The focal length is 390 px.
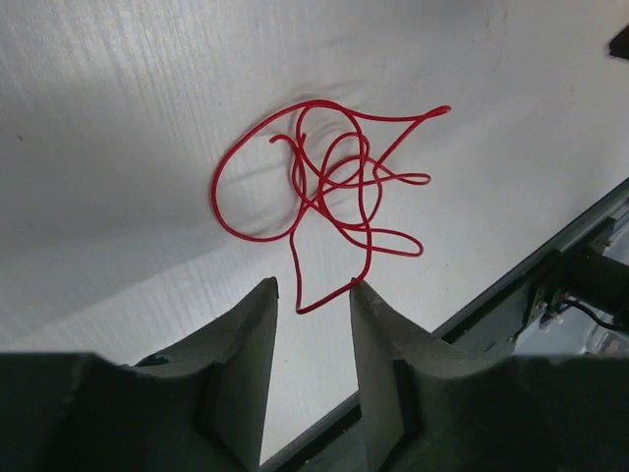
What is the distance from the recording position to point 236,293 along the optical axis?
0.18 meters

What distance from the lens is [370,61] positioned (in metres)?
0.17

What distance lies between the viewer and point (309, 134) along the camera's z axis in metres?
0.16

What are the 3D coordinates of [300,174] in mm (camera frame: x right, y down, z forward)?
(-7, -30, 170)

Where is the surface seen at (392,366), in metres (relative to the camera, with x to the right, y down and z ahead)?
(0.014, 0.022, 0.069)

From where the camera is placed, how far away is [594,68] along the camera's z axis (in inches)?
11.83

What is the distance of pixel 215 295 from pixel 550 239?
395mm

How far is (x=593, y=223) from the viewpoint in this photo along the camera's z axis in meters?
0.48

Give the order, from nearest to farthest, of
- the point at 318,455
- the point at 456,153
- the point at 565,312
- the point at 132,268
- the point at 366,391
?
the point at 366,391 → the point at 132,268 → the point at 456,153 → the point at 318,455 → the point at 565,312

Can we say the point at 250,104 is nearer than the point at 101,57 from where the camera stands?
No

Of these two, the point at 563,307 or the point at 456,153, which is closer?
the point at 456,153

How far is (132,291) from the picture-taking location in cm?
14.5

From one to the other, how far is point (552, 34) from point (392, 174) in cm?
15.1

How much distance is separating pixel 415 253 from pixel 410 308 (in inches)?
2.04

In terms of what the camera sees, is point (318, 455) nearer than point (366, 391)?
No

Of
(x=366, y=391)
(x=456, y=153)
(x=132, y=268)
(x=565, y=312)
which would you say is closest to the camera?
(x=366, y=391)

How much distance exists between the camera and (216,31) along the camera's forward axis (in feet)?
0.41

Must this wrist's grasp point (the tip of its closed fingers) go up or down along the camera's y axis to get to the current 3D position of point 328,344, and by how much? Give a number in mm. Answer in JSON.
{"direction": "down", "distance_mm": 47}

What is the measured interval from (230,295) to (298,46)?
10.7 cm

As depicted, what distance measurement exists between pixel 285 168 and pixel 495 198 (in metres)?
0.20

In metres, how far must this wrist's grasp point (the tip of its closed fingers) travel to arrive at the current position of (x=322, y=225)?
0.05

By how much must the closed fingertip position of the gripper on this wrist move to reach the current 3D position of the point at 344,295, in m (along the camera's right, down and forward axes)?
(0.018, 0.015, 0.080)

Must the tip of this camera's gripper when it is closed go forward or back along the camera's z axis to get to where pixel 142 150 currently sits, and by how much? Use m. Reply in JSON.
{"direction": "back", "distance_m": 0.024}

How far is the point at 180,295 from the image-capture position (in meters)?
0.16

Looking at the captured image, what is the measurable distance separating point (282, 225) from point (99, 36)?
9.7cm

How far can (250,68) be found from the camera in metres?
0.14

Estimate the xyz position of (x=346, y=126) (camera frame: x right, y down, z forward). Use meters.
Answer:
(0.013, -0.052, 0.174)
